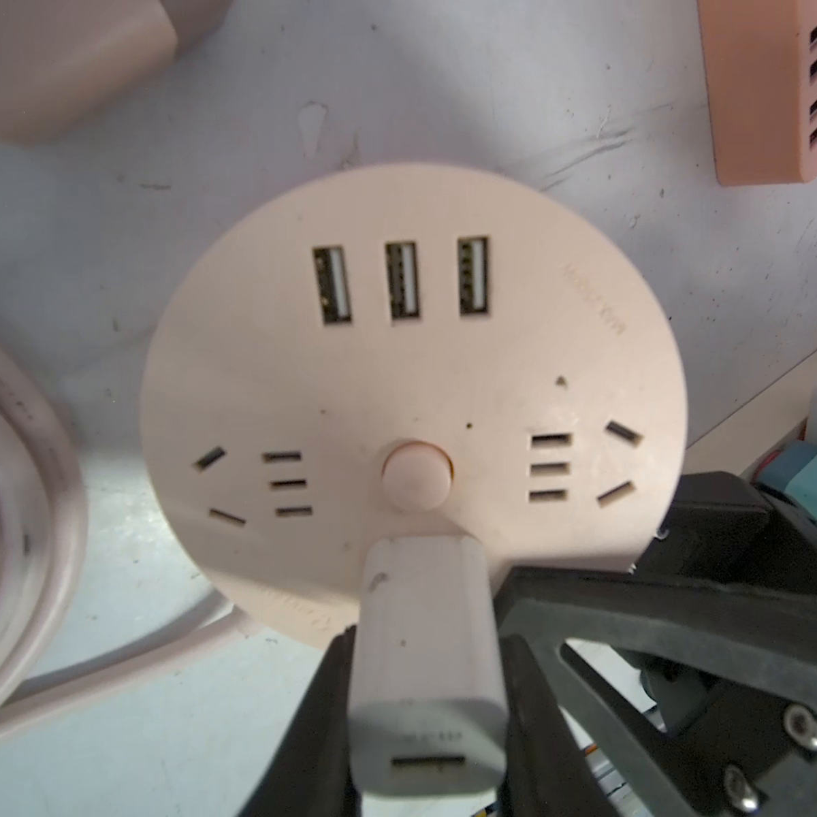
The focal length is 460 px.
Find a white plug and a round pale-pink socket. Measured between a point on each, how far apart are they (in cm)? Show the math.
White plug: at (424, 637), depth ≈ 7.5 cm
Round pale-pink socket: at (411, 367), depth ≈ 8.4 cm
Difference in the image plane ≈ 4.2 cm
Depth difference = 8.4 - 7.5 = 0.9 cm
Total distance = √(difference in the image plane² + depth difference²) = √(4.2² + 0.9²) = 4.3 cm
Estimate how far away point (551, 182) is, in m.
0.147
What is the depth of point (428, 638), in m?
0.075
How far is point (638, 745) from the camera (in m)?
0.110
